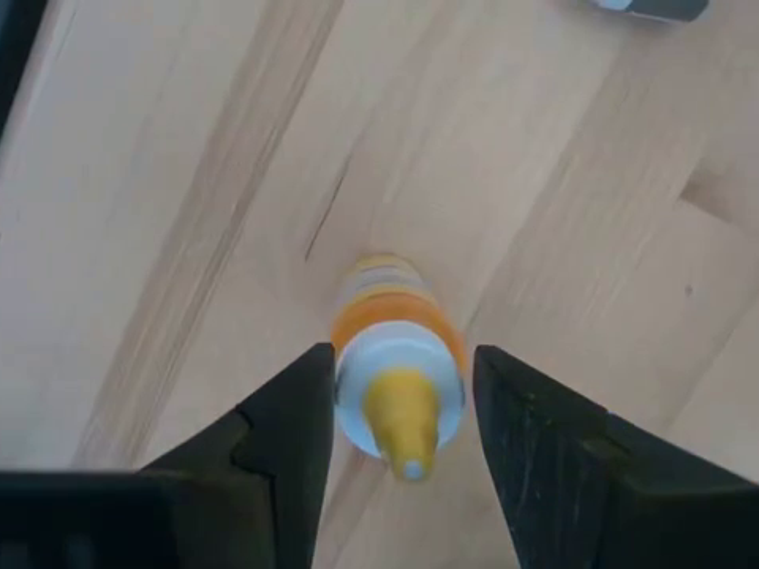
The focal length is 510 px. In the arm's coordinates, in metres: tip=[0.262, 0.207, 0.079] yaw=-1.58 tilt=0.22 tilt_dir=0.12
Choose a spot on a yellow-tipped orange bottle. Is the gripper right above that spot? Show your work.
Yellow-tipped orange bottle: pixel (392, 362)
Going straight down, the gripper lands at: (403, 372)
Error right in the picture ~ -0.002 m
Error up in the picture ~ 0.004 m
Picture right, in the arm's axes = (cos(yaw), sin(yaw)) = (cos(-1.58), sin(-1.58)) = (-0.009, -1.000)
Picture up, in the arm's axes = (-sin(yaw), cos(yaw)) = (1.000, -0.009)
Move = error right * picture right + error up * picture up = -0.002 * (-0.009, -1.000) + 0.004 * (1.000, -0.009) = (0.004, 0.002) m
Goal = tip + move = (0.262, 0.207) + (0.004, 0.002) = (0.266, 0.209) m
Length of the move = sqrt(0.004**2 + 0.002**2) = 0.004 m
Lined up (within 0.02 m)? 0.004 < 0.02, so yes
